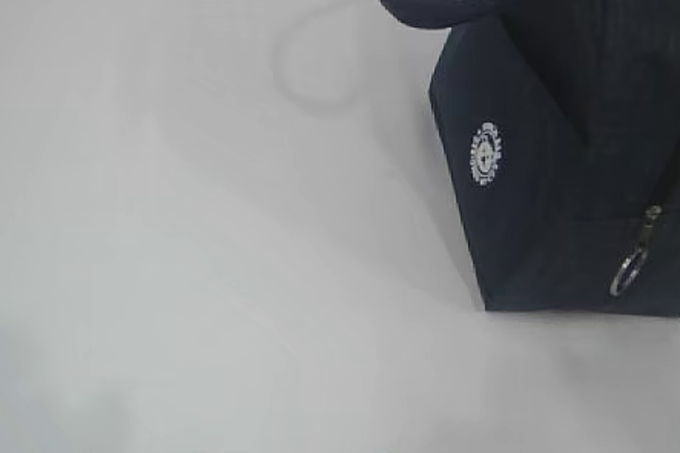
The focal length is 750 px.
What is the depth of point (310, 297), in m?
0.439
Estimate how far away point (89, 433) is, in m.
0.382
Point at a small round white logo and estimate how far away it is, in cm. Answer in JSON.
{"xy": [488, 152], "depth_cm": 41.0}
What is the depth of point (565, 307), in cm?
40.8
